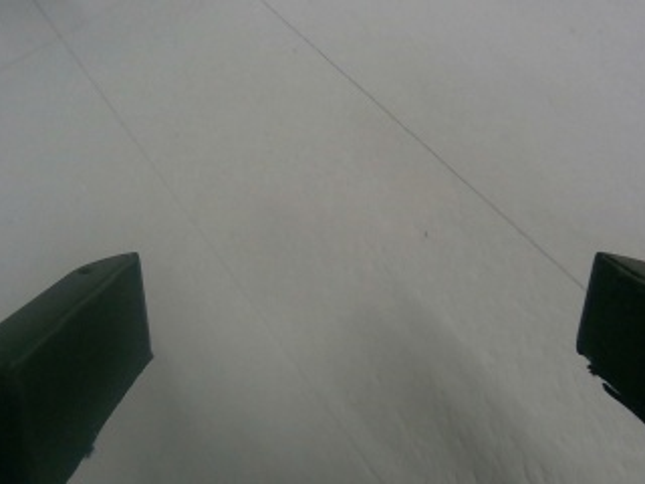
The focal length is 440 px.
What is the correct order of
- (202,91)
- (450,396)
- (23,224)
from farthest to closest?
(202,91) > (23,224) > (450,396)

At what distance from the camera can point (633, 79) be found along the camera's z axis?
181mm

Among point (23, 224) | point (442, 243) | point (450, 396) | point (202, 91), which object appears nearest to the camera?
point (450, 396)

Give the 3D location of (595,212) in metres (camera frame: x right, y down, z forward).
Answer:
(0.099, -0.011, 0.158)

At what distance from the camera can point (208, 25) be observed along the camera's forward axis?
218 mm

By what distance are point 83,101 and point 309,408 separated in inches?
6.85

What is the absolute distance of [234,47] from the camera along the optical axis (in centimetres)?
21.0

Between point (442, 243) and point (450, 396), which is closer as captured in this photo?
point (450, 396)

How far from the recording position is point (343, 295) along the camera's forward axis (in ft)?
0.508

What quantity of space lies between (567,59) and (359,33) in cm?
9.2

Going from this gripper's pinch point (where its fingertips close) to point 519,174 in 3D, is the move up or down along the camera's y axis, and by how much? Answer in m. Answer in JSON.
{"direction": "up", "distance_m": 0.032}

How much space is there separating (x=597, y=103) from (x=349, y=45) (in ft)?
0.357

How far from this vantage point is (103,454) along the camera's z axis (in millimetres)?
141

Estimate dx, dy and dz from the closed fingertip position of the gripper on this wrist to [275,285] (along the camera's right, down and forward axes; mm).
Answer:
(-26, 9, 46)

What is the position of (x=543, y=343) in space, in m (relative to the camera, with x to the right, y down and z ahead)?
(0.072, 0.033, 0.142)

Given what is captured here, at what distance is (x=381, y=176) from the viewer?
173mm

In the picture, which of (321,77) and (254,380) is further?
(321,77)

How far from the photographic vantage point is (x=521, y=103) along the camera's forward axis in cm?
18.1

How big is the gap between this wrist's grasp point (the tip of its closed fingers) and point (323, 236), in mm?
53

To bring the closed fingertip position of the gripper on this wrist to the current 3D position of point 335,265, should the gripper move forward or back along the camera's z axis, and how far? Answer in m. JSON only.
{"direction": "forward", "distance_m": 0.047}

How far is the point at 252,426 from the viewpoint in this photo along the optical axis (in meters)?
0.140

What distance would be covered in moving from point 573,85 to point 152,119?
0.599ft

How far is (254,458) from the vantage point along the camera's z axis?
0.448ft

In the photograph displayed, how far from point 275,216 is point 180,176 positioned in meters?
0.046

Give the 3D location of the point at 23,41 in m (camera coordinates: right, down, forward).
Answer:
(-0.157, -0.105, 0.227)

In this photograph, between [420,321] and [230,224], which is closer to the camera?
[420,321]

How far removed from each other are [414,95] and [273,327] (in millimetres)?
114
